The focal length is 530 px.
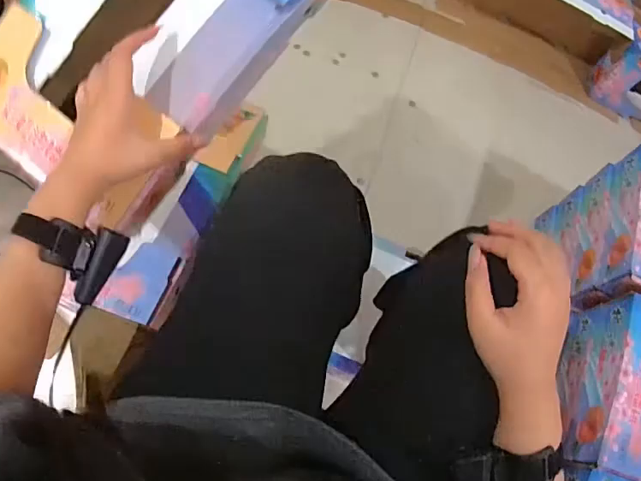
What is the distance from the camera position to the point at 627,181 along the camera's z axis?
0.76 metres

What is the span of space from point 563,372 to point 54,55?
2.782 ft

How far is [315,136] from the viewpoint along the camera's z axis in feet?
3.71

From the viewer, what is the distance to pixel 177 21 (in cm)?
43.3

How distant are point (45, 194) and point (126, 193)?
0.09 meters

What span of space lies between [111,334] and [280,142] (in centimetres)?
73.3

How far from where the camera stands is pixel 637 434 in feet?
1.92

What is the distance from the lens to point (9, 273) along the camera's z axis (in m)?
0.33

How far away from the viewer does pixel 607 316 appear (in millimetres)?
710

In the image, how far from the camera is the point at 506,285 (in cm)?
38.1

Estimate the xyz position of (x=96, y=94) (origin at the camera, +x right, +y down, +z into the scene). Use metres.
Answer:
(-0.189, -0.129, 0.410)

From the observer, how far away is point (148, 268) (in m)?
0.66

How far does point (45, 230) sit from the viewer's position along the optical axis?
1.205 ft

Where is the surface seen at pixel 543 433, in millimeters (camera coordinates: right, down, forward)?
(177, 145, 361)

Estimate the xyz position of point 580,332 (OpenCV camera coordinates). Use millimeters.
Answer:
(435, 144, 784)
